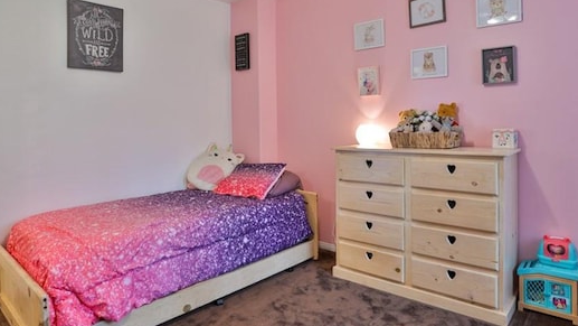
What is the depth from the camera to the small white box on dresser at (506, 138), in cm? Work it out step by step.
Opposite edges: (491, 138), (518, 138)
Physical size across the line of sight ≈ 16.8 cm
Apparent size = 518 - 491 = 27 px
Focal length ≈ 390 px
Distance = focal length * physical size / apparent size = 390 * 16.8 / 27 = 242.7 cm
